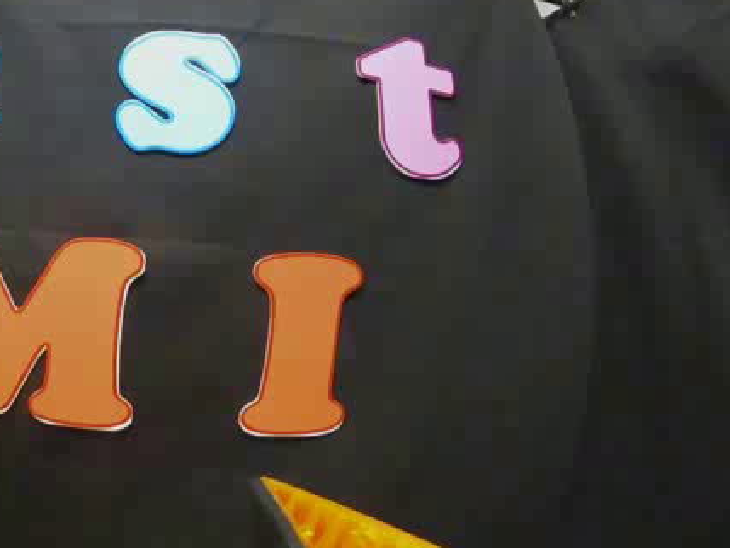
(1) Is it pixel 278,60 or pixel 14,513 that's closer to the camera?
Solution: pixel 14,513
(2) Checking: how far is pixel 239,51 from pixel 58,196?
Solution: around 16.1 inches
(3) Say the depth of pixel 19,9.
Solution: around 27.4 inches
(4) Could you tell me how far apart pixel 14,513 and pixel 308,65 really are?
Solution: around 37.7 inches
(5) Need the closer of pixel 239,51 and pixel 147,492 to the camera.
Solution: pixel 147,492
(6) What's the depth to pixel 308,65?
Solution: around 34.3 inches
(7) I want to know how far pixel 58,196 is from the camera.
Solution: around 27.4 inches
